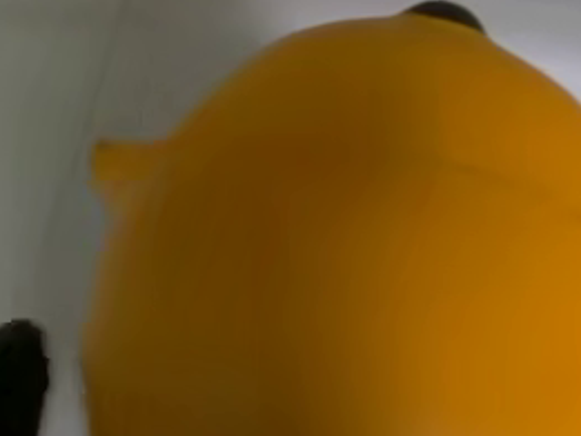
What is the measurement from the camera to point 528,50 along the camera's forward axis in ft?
0.697

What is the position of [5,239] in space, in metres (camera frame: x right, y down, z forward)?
(-0.078, 0.006, 0.197)

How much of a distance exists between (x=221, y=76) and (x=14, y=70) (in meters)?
0.062

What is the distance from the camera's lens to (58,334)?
190 millimetres

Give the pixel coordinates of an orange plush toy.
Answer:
[375, 312]

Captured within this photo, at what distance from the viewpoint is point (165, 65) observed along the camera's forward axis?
21.0 centimetres

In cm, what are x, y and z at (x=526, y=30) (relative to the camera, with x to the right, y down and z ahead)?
(7.1, -5.7, 21.4)

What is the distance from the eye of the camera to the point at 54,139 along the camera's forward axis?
20.4 cm

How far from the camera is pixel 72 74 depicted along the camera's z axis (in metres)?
0.209

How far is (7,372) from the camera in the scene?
95 millimetres

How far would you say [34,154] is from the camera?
0.203m

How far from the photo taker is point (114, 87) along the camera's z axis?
0.208 meters
